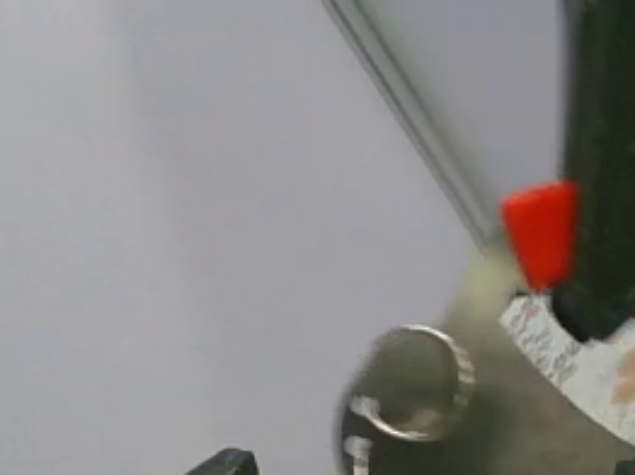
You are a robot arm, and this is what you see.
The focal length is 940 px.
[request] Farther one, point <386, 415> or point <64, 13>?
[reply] point <64, 13>
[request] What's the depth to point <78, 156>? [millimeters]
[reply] 813
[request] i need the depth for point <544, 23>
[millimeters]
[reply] 866
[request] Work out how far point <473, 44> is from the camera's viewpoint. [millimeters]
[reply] 933
